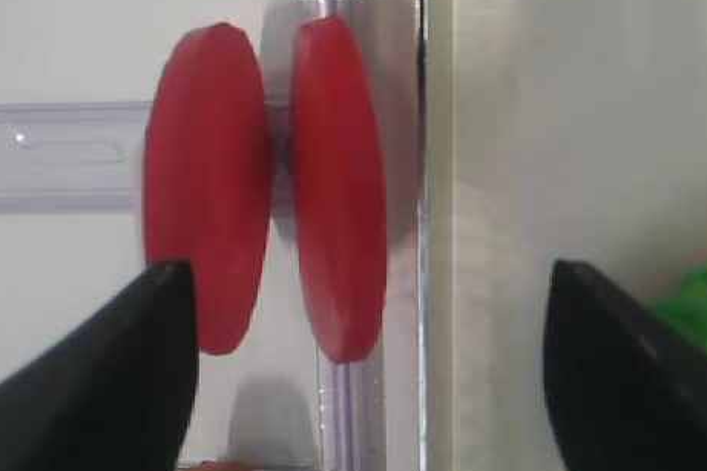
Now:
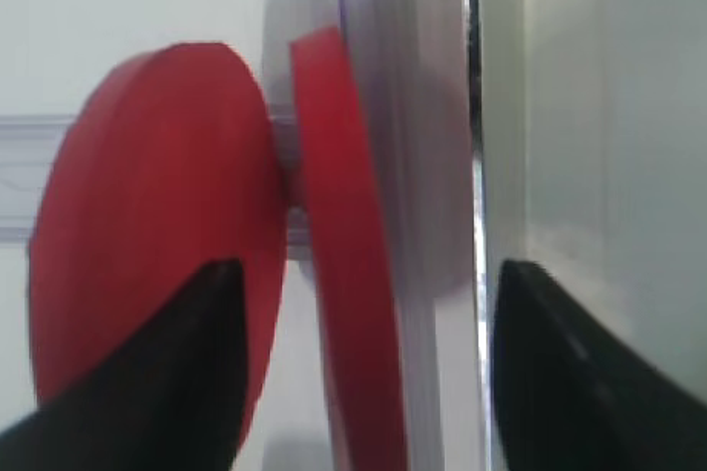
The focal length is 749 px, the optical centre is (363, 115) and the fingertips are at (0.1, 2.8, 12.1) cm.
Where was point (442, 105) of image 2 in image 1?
[393, 97]
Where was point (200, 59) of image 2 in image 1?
[233, 40]
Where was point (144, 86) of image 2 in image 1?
[206, 58]
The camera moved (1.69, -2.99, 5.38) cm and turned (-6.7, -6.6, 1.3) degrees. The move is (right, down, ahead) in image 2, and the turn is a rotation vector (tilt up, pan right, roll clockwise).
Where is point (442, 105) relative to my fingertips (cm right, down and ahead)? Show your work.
Match in image 1: (393, 97)
Lens distortion: small
Corrected for the turn = (393, 97) rotated by (6.7, 6.6, -1.3) degrees = (480, 6)
Parallax in y = 6 - 105 = -99 px
Pixels from centre = 6 - 115 = -109 px
Depth = (focal length × move down - pixels from centre × move ahead) / parallax = (749 × (-2.99) - (-109) × 5.38) / (-99) = (-2239.51 - (-586.42)) / (-99) = -1653.09 / (-99) = 16.7 cm
Right of the camera = (x - centre x) × depth / focal length = (442 - 363) × 16.7 / 749 = 1.8 cm
Down from the camera = (y - centre y) × depth / focal length = (105 - 115) × 16.7 / 749 = -0.2 cm
From the fingertips = (right, down, depth) - fingertips = (1.8, -0.2, 16.7) - (0.1, 2.8, 12.1) = (1.7, -3.0, 4.6) cm
Between the fingers? no
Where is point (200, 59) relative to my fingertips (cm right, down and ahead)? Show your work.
Match in image 1: (233, 40)
Lens distortion: small
Corrected for the turn = (233, 40) rotated by (6.7, 6.6, -1.3) degrees = (316, -46)
Parallax in x = 316 - 200 = 116 px
Pixels from centre = 316 - 363 = -47 px
Depth = (focal length × move right - pixels from centre × move ahead) / parallax = (749 × 1.69 - (-47) × 5.38) / 116 = (1265.81 - (-252.86)) / 116 = 1518.67 / 116 = 13.1 cm
Right of the camera = (x - centre x) × depth / focal length = (200 - 363) × 13.1 / 749 = -2.9 cm
Down from the camera = (y - centre y) × depth / focal length = (59 - 115) × 13.1 / 749 = -1.0 cm
From the fingertips = (right, down, depth) - fingertips = (-2.9, -1.0, 13.1) - (0.1, 2.8, 12.1) = (-3.0, -3.8, 1.0) cm
Between the fingers? no
